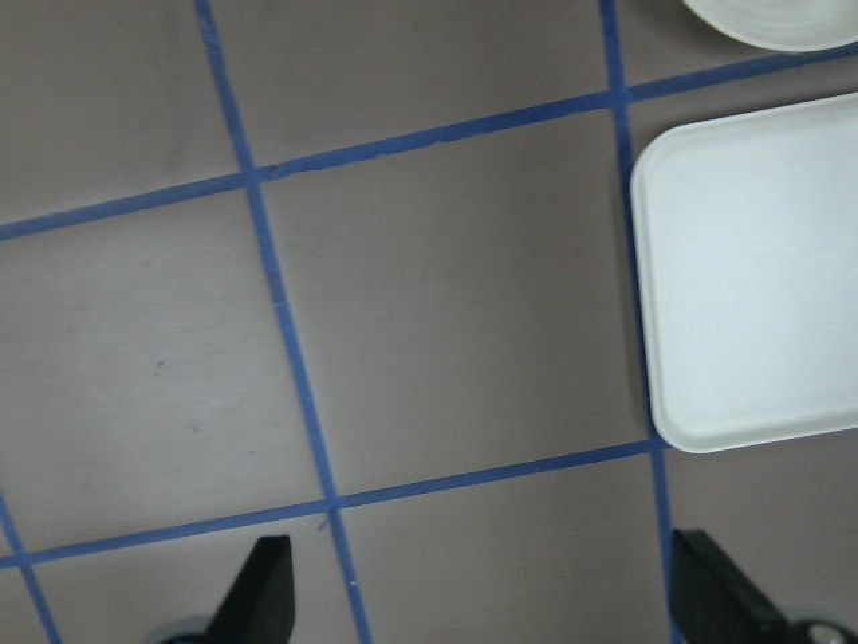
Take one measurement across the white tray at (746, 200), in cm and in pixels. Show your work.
Physical size ≈ 22.4 cm
Opposite edges: (742, 116), (771, 441)
Size in pixels = sqrt((771 - 742)^2 + (441 - 116)^2) = 326 px
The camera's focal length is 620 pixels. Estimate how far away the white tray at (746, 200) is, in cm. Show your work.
Depth = focal length * physical size / size in pixels = 620 * 22.4 / 326 = 42.6 cm
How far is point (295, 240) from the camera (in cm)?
41.4
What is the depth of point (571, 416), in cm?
44.4
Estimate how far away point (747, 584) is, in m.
0.119
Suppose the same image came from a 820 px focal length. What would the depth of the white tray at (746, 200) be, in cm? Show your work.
Depth = focal length * physical size / size in pixels = 820 * 22.4 / 326 = 56.3 cm
